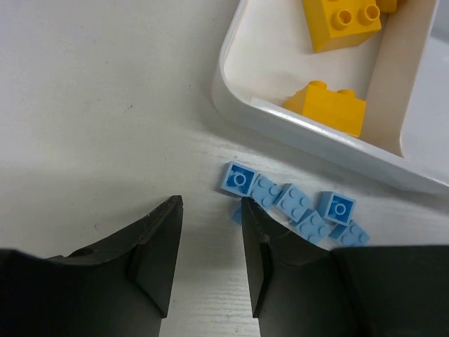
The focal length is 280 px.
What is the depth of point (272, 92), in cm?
16.1
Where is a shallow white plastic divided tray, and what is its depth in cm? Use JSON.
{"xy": [398, 70], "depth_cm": 14.5}
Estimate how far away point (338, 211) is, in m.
0.161
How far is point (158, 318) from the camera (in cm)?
9.5
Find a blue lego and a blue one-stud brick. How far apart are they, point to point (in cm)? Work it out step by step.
Blue lego: pixel (292, 201), depth ≈ 15.6 cm
Blue one-stud brick: pixel (335, 207), depth ≈ 15.7 cm
Difference across the image ≈ 2.6 cm
Depth difference = 15.7 - 15.6 = 0.1 cm
Straight-line distance = √(difference across the image² + depth difference²) = √(2.6² + 0.1²) = 2.6 cm
